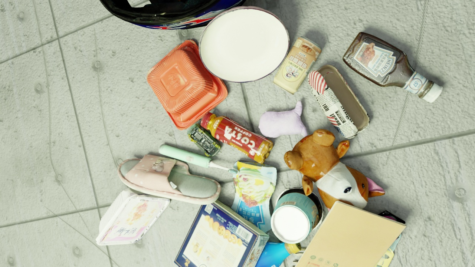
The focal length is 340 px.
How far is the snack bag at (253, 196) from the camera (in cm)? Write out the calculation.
Endpoints: (271, 166), (262, 231)
Actual size: about 15.6 cm
Size in pixels = sqrt((271 - 262)^2 + (231 - 166)^2) = 66 px
Depth = focal length * actual size / size in pixels = 340 * 15.6 / 66 = 80.4 cm
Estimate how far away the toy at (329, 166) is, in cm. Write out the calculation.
Endpoints: (310, 134), (362, 209)
Actual size: about 18.8 cm
Size in pixels = sqrt((362 - 310)^2 + (209 - 134)^2) = 91 px
Depth = focal length * actual size / size in pixels = 340 * 18.8 / 91 = 70.2 cm
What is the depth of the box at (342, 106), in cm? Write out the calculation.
Endpoints: (313, 70), (357, 134)
Actual size: about 16.2 cm
Size in pixels = sqrt((357 - 313)^2 + (134 - 70)^2) = 78 px
Depth = focal length * actual size / size in pixels = 340 * 16.2 / 78 = 70.6 cm
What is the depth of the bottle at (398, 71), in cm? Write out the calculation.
Endpoints: (350, 45), (438, 97)
Actual size: about 20.7 cm
Size in pixels = sqrt((438 - 350)^2 + (97 - 45)^2) = 102 px
Depth = focal length * actual size / size in pixels = 340 * 20.7 / 102 = 69.0 cm
